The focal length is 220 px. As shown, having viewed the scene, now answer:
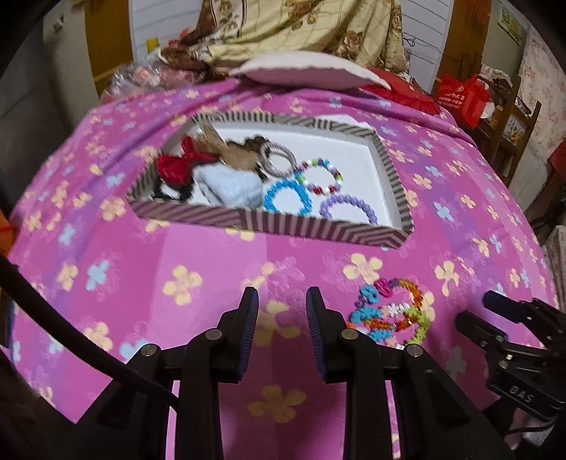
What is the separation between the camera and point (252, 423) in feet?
0.412

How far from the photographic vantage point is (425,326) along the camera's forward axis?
17.0 centimetres

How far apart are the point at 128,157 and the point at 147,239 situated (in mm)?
218

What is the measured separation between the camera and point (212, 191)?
0.742 ft

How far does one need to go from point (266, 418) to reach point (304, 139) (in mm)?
383

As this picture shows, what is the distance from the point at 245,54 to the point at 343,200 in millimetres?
783

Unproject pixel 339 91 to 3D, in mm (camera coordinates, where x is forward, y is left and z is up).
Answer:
(518, -165, 430)

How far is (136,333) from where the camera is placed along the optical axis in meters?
0.157

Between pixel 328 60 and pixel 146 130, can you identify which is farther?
pixel 328 60

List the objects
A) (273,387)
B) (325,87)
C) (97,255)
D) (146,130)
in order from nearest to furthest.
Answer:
1. (273,387)
2. (97,255)
3. (146,130)
4. (325,87)

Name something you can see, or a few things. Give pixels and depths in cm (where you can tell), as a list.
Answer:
- striped tray (269, 225): 21.7 cm
- blue bead bracelet (288, 196)
- red bow (177, 165): 25.3 cm

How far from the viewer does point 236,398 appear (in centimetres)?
13.7

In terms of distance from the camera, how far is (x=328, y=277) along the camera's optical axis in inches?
8.12

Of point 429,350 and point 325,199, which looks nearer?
point 429,350

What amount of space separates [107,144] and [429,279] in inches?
25.96

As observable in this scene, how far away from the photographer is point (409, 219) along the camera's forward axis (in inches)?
8.28

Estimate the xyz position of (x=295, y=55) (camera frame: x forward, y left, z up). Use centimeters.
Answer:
(42.4, -3.3, 48.1)

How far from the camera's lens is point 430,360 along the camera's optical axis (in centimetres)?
5.6
